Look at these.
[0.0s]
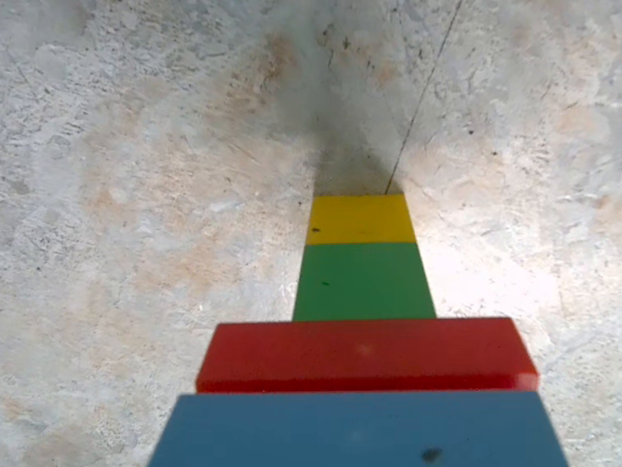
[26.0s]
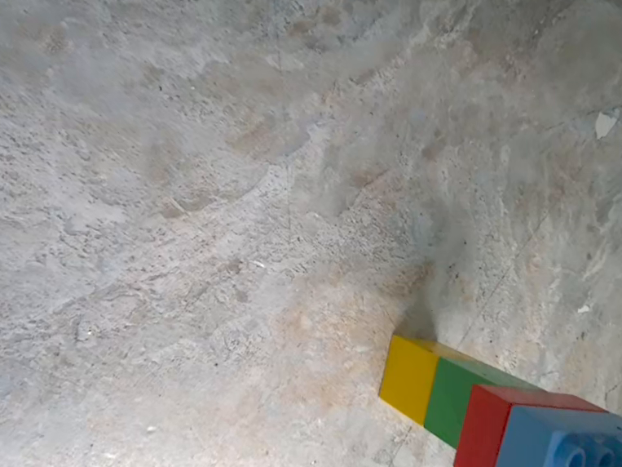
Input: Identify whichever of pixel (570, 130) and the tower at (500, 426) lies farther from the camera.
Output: pixel (570, 130)
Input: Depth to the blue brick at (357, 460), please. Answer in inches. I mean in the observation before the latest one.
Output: 3.2
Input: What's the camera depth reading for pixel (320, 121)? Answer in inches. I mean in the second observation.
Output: 10.0
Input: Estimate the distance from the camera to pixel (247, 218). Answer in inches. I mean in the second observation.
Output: 9.6
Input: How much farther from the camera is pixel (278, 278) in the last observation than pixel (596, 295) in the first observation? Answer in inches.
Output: 2.4
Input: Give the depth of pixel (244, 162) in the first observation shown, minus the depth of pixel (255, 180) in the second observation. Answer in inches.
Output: -2.2
